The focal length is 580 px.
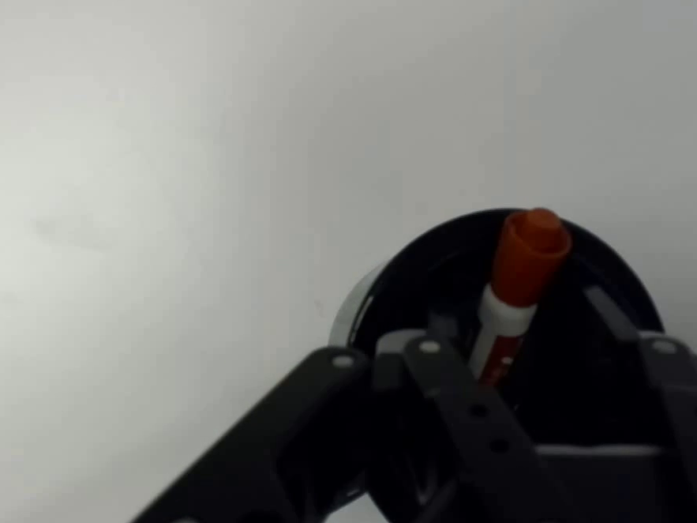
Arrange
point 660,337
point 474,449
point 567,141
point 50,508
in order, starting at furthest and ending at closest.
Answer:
1. point 567,141
2. point 50,508
3. point 660,337
4. point 474,449

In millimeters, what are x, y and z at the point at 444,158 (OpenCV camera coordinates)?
(44, -47, 260)

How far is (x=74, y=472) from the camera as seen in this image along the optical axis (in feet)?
0.766

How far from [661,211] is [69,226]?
26.5 centimetres

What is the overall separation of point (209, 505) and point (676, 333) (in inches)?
10.17

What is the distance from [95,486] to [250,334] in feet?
0.262

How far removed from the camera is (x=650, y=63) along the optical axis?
27.7 centimetres

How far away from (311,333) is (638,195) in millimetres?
172

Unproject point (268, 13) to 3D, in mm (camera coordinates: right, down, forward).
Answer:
(-34, -107, 253)

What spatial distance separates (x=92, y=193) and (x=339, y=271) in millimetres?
103

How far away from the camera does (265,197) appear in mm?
249

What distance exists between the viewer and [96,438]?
0.235 meters

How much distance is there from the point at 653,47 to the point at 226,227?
0.227 m

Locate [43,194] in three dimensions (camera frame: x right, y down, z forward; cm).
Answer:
(-11.8, -2.6, 23.8)

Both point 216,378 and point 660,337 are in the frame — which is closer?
point 660,337

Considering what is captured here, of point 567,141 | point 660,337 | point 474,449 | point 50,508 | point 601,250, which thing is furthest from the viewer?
point 567,141

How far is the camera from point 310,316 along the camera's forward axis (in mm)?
248

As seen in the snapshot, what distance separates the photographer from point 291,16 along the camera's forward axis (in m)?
0.254

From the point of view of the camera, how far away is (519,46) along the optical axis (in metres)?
0.268

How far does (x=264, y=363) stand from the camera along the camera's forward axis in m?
0.245

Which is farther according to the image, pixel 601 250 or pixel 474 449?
pixel 601 250

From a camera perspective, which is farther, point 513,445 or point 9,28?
point 9,28

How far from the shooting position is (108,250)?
0.240 m
